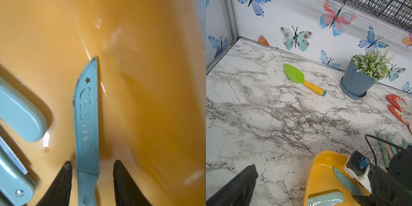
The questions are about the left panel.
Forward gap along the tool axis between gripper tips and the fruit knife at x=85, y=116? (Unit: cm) Approximately 1.1cm.
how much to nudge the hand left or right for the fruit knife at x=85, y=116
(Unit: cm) Left 0.4cm.
